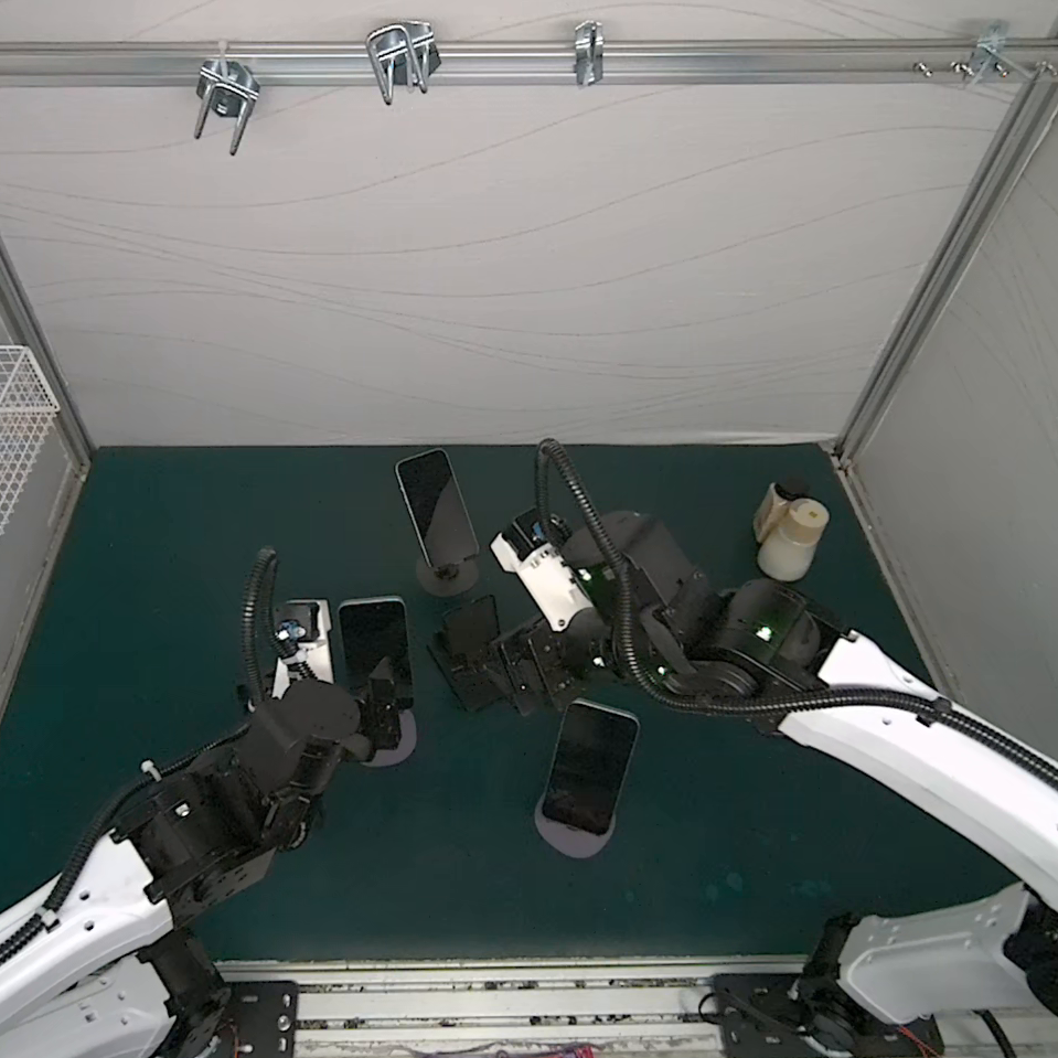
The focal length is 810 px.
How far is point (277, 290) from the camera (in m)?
1.065
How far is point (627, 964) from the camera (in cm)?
79.2
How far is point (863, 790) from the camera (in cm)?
48.3
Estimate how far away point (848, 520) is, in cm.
117.4
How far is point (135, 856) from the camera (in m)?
0.510
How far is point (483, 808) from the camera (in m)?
0.902
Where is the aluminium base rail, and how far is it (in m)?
(636, 1024), 0.764 m
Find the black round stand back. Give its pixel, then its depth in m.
(439, 579), 1.101 m
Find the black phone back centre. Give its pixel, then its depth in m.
(434, 490), 1.039 m
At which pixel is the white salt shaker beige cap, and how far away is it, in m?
(788, 555), 1.063 m
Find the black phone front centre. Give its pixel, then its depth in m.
(594, 781), 0.786 m
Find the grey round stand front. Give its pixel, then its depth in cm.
(581, 843), 85.4 cm
